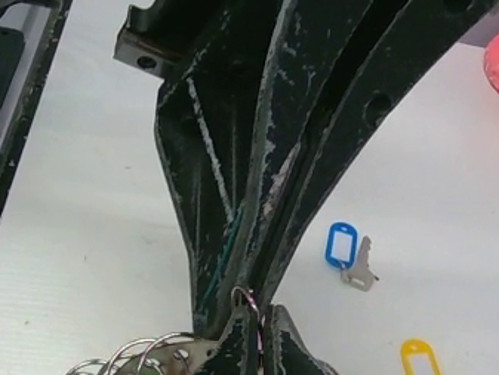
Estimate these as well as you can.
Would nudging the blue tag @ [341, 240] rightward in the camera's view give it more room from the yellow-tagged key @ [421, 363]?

No.

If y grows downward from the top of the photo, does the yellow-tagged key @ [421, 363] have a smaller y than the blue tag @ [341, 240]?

No.

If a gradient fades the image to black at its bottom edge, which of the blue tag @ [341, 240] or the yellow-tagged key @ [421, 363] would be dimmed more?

The yellow-tagged key.

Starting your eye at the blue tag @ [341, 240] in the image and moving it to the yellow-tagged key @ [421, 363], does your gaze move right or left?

Right.

